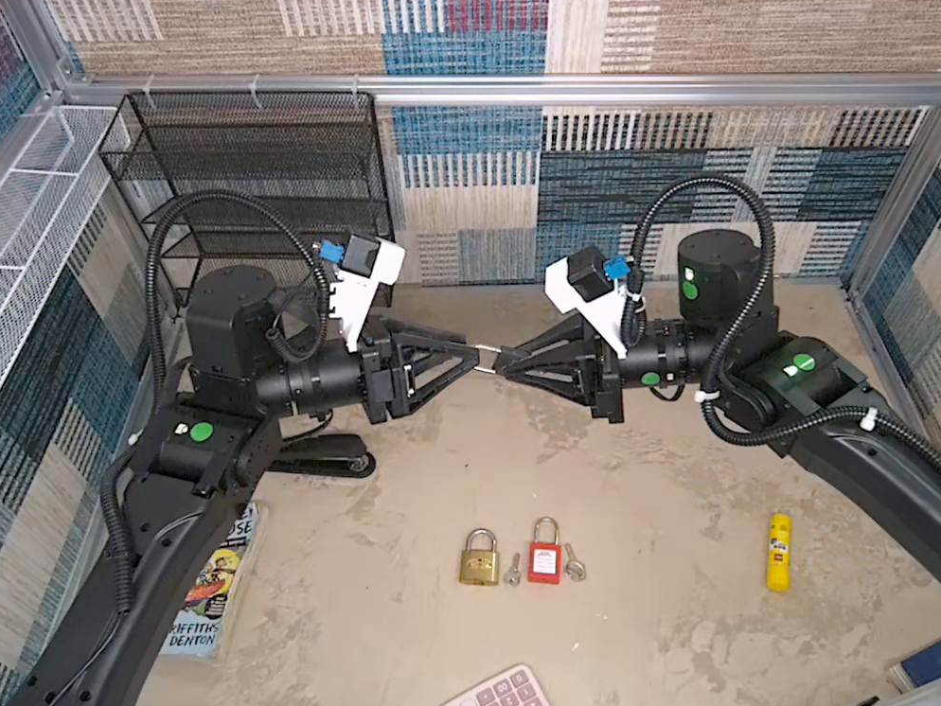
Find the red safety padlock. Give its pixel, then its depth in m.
(544, 553), 0.905 m
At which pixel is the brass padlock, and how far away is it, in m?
(478, 566), 0.902 m
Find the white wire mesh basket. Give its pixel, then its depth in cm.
(4, 272), 77.7 cm
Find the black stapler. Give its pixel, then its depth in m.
(362, 464), 1.001 m
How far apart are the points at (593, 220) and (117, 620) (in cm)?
93.8
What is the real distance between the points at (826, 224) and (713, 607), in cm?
68.4
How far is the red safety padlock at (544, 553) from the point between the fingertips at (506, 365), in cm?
35.7
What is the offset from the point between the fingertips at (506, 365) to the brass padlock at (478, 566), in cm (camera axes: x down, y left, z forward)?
25.4, 2.8, 25.7
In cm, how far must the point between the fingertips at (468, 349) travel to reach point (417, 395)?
6.9
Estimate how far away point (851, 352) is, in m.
1.152
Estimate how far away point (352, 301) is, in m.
0.571
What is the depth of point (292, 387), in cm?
56.2
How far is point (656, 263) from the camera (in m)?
1.264
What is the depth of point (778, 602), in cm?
89.2
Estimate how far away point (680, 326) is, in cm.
60.5
